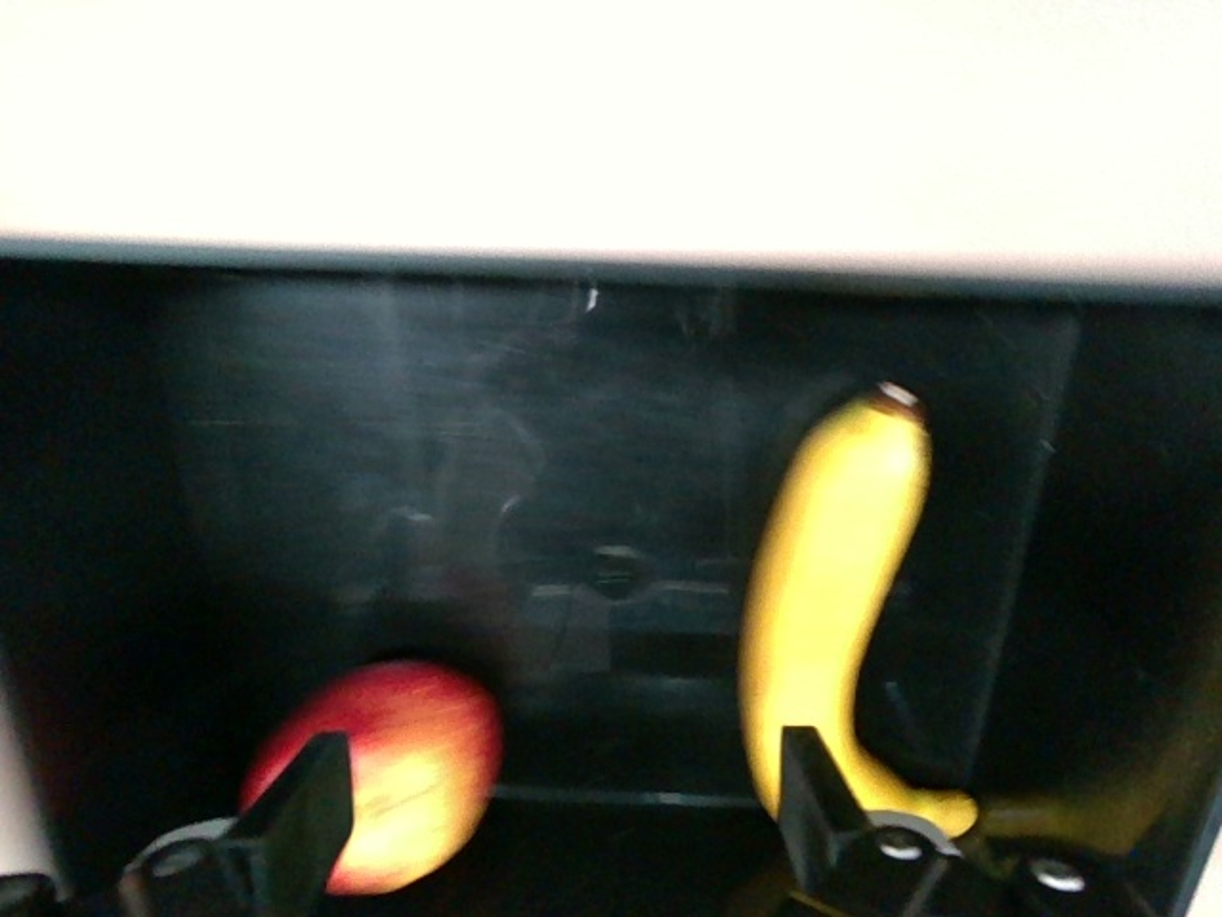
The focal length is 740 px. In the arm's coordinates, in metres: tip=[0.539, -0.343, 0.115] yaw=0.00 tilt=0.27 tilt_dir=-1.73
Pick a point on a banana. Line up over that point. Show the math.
Banana: at (846, 511)
Where the gripper would land: (602, 520)
Gap right in the picture ≈ 0.081 m
Gap up in the picture ≈ 0.017 m
Picture right, in the arm's axes = (cos(yaw), sin(yaw)) = (cos(0.00), sin(0.00)) = (1.000, 0.000)
Picture up, in the arm's axes = (-sin(yaw), cos(yaw)) = (0.000, 1.000)
Move = gap right × picture right + gap up × picture up = 0.081 × (1.000, 0.000) + 0.017 × (0.000, 1.000) = (0.081, 0.017) m
New position = tip + move = (0.539, -0.343) + (0.081, 0.017) = (0.620, -0.326) m
Length of the move = √(0.081² + 0.017²) = 0.083 m
Lined up before moving (within 0.02 m)? 0.083 ≥ 0.02, so no
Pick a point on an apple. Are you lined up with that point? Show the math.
Apple: at (422, 725)
Where the gripper would land: (602, 520)
Gap right in the picture ≈ -0.062 m
Gap up in the picture ≈ -0.057 m
Picture right, in the arm's axes = (cos(yaw), sin(yaw)) = (cos(0.00), sin(0.00)) = (1.000, 0.000)
Picture up, in the arm's axes = (-sin(yaw), cos(yaw)) = (0.000, 1.000)
Move = gap right × picture right + gap up × picture up = -0.062 × (1.000, 0.000) + (-0.057) × (0.000, 1.000) = (-0.062, -0.057) m
New position = tip + move = (0.539, -0.343) + (-0.062, -0.057) = (0.477, -0.400) m
Length of the move = √((-0.062)² + (-0.057)²) = 0.084 m
Lined up (within 0.02 m)? 0.084 ≥ 0.02, so no
